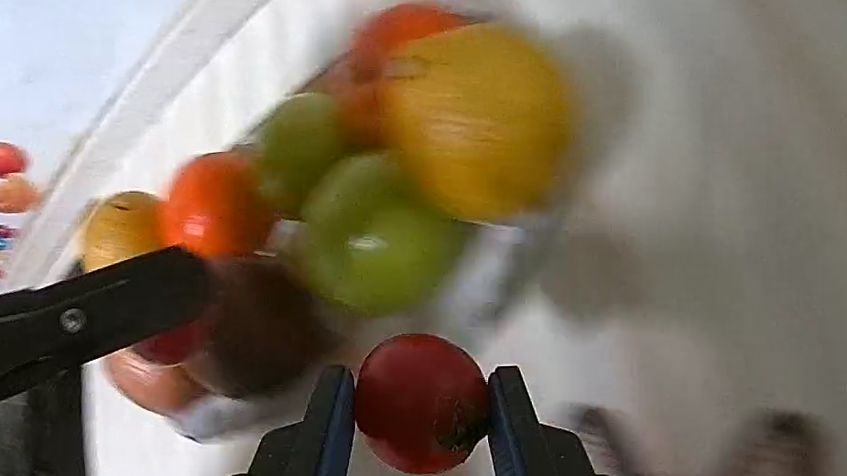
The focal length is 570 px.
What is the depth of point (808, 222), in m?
0.15
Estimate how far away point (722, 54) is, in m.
0.18
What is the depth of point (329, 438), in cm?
9.0
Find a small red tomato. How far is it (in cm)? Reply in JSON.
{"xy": [419, 390], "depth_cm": 10.9}
